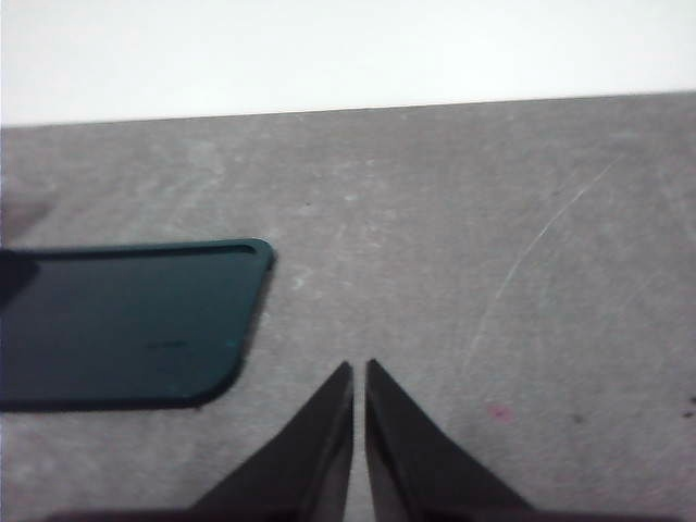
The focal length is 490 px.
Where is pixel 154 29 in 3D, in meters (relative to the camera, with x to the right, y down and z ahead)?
(-0.259, -0.295, 0.633)

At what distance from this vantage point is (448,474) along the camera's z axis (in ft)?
0.24

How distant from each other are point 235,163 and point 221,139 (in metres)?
0.09

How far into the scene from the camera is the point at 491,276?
1.126 ft

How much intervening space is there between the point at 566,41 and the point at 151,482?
648 millimetres

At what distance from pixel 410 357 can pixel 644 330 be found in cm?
13.8

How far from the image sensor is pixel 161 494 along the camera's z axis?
22.6cm

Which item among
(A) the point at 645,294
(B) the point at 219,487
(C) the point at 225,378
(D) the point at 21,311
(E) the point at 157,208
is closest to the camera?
(B) the point at 219,487

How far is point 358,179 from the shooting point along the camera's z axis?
0.49m

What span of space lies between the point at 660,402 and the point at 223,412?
0.22 meters

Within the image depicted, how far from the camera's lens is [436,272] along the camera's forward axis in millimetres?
352

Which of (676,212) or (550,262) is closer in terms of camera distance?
(550,262)

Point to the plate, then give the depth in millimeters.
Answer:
(121, 327), 322 millimeters

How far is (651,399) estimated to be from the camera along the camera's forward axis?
0.815ft

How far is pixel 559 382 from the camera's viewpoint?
0.26 meters

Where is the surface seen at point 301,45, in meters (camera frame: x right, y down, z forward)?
(-0.071, -0.277, 0.634)

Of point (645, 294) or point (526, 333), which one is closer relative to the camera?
point (526, 333)

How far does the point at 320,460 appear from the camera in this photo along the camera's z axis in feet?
0.26
